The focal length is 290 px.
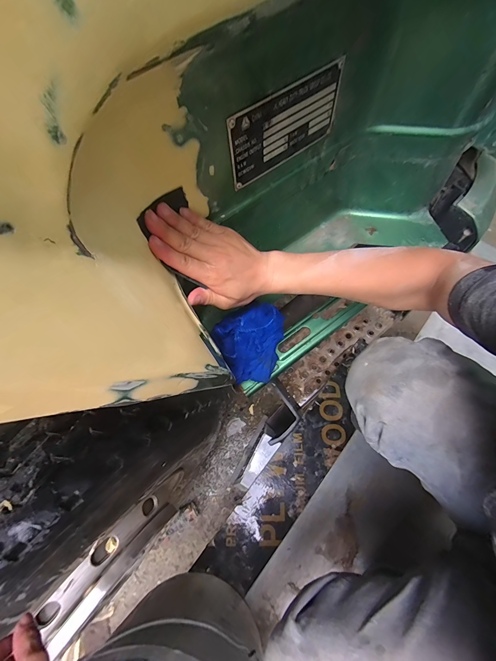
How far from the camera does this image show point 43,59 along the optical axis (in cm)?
12.1

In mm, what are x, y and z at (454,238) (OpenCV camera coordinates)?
(428, -191, 597)

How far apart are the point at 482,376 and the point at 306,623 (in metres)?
0.320

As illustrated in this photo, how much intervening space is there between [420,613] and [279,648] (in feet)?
0.491

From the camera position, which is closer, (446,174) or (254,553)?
(446,174)

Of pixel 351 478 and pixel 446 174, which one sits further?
pixel 351 478

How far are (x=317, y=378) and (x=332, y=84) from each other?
66.8cm

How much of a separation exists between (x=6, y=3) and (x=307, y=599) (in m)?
0.470

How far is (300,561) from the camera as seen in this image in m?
0.568

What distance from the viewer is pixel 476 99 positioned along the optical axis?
40.4 centimetres

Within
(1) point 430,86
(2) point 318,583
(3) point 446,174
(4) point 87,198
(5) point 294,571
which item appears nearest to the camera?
(4) point 87,198

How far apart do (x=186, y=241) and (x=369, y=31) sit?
299 mm

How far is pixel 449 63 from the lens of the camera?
0.370 m

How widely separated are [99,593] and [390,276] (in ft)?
2.767

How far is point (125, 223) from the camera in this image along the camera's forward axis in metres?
0.266

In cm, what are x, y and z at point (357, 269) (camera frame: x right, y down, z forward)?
(14.0, -7.8, 36.5)

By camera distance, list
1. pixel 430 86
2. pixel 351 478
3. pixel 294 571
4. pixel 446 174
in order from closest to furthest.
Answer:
pixel 430 86 → pixel 446 174 → pixel 294 571 → pixel 351 478

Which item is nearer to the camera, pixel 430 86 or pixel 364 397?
pixel 364 397

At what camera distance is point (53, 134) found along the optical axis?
0.142m

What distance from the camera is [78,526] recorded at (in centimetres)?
46.7

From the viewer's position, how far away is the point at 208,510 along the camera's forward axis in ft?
4.147

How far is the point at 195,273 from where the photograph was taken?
0.336 m

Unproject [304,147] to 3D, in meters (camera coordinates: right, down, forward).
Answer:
(0.074, -0.241, 0.379)
